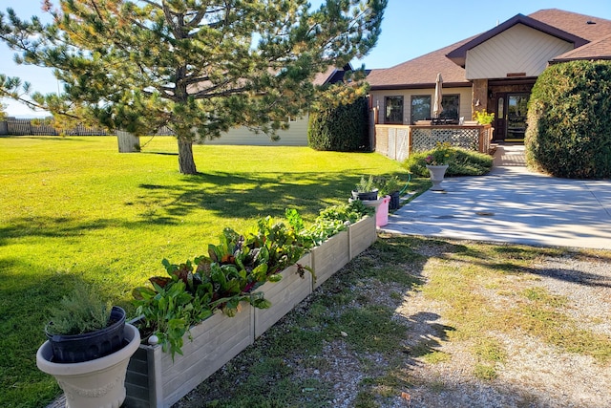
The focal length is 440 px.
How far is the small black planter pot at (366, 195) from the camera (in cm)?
582.4
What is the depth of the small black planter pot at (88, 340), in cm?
201.0
